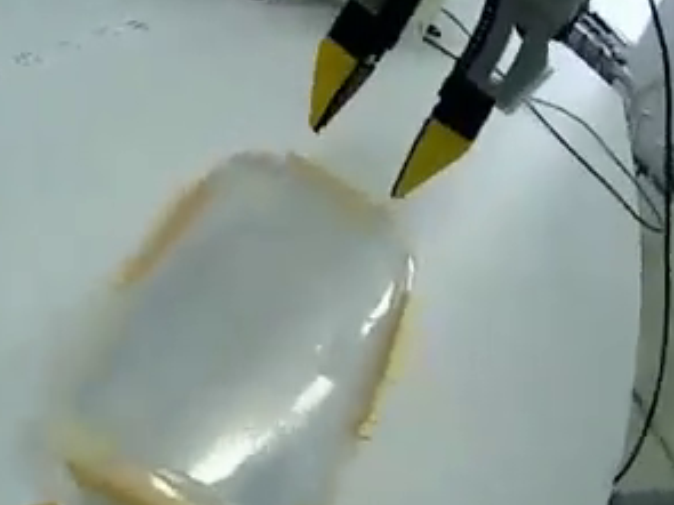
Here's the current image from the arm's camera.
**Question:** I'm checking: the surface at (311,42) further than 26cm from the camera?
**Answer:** Yep.

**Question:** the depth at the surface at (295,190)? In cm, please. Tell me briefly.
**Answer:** 24.3cm.

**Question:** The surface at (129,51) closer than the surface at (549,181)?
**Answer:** Yep.

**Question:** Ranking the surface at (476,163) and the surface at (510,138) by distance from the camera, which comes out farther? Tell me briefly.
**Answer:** The surface at (510,138) lies farther out.

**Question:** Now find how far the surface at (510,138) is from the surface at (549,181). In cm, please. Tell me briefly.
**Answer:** roughly 7.6cm

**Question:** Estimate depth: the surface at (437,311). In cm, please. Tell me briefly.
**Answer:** About 33.8cm.

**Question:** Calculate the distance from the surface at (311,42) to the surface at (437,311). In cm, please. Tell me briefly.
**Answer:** roughly 35.6cm

